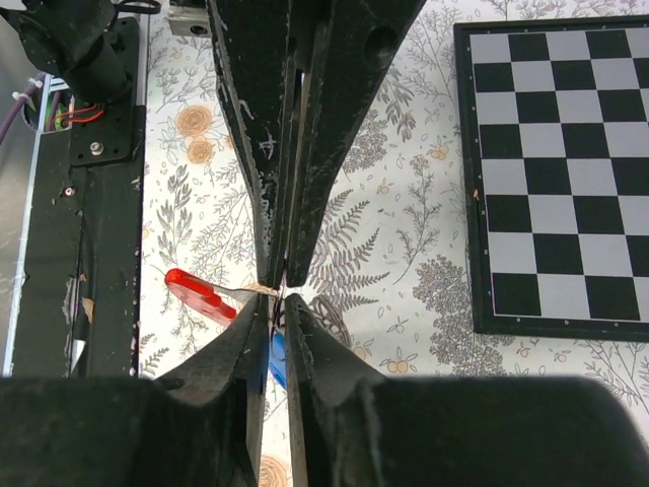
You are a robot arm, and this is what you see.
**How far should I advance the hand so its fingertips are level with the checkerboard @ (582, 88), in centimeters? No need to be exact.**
About 29cm, forward only.

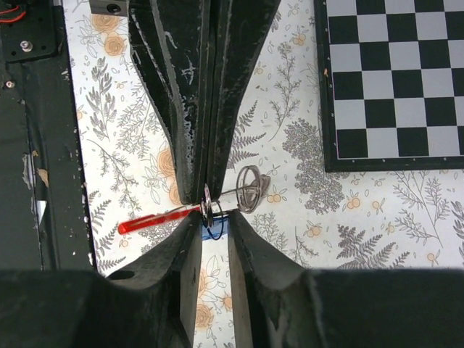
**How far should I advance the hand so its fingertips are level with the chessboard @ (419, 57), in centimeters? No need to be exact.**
About 27cm, forward only.

